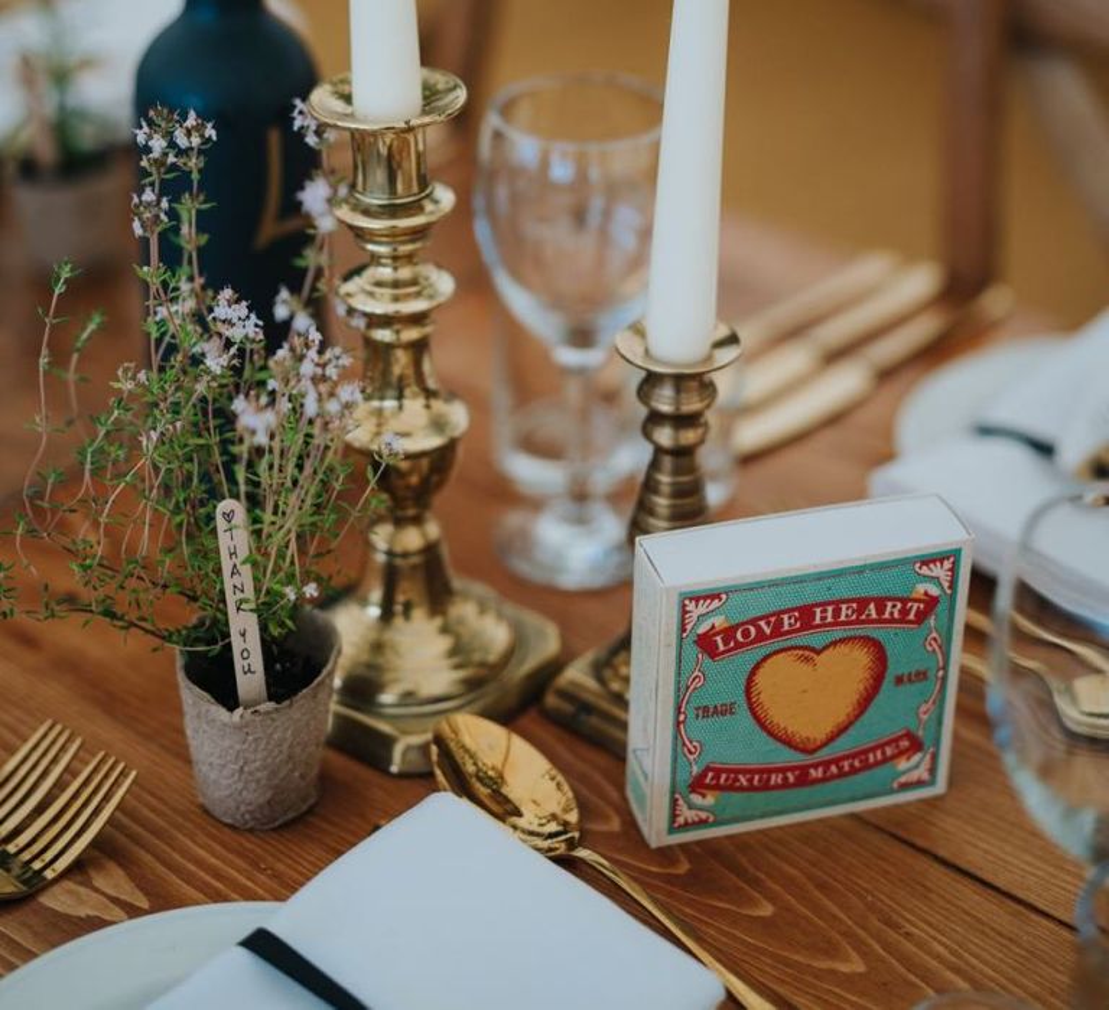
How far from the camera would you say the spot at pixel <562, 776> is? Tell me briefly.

Looks like 724 mm.

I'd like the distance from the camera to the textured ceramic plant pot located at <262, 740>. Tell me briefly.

The camera is 685 mm from the textured ceramic plant pot located at <262, 740>.

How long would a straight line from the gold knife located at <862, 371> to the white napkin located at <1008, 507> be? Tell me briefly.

It's about 156 mm.

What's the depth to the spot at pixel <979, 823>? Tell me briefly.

The camera is 718 mm from the spot at pixel <979, 823>.

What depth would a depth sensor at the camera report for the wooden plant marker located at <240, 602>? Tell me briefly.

Somewhere near 664 mm.

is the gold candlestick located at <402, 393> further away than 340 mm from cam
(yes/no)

Yes

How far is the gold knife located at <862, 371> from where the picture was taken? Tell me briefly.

About 942 mm from the camera.

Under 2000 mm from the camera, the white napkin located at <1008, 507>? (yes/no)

Yes

